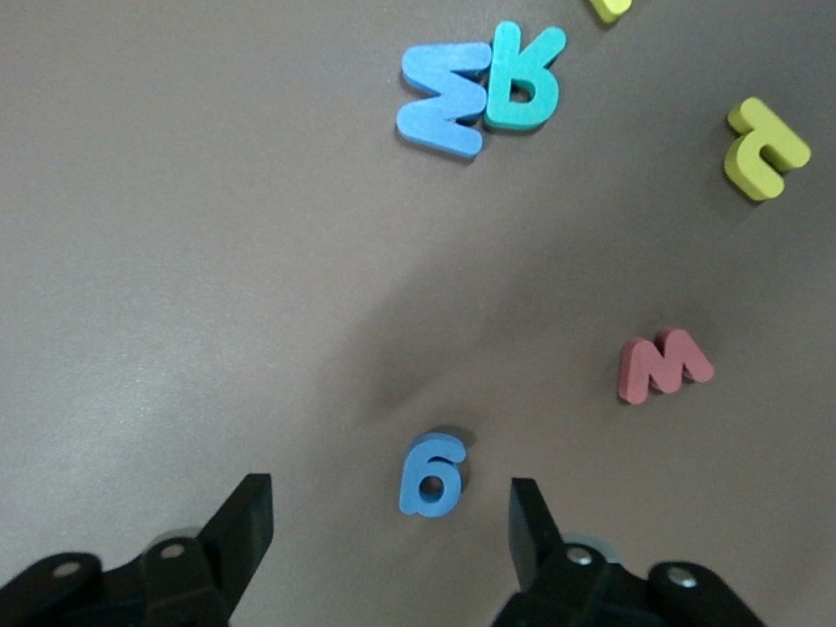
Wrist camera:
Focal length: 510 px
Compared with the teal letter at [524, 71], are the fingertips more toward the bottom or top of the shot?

bottom

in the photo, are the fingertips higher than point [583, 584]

yes

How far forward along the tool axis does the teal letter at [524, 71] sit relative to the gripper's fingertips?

2.8 cm

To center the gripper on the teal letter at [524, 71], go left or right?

right

